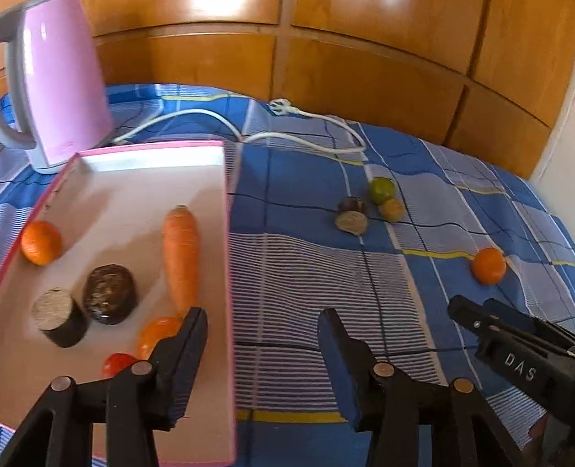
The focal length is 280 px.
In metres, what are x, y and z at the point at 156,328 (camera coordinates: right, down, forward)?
(-0.070, 0.051, 0.134)

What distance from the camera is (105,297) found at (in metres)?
0.145

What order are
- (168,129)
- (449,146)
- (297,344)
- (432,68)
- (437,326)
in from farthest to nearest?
(449,146), (432,68), (168,129), (437,326), (297,344)

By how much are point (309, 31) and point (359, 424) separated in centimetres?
50.3

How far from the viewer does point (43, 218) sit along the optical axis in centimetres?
19.0

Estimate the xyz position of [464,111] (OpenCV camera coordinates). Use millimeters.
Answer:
(381, -258, 470)

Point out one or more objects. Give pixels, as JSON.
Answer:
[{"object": "pink tray", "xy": [221, 242]}]

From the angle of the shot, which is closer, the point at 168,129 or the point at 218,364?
the point at 218,364

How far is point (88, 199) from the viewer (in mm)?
236

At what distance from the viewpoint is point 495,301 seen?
18.0 centimetres

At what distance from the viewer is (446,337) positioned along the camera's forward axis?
0.192m

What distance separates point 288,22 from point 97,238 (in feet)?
1.403

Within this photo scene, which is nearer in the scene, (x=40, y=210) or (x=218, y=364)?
(x=218, y=364)

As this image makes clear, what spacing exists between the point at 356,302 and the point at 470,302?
3.46 inches

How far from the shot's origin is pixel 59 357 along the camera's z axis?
0.125 meters

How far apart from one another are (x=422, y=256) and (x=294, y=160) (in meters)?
0.180

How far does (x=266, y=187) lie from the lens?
294mm

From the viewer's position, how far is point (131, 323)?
0.518 feet
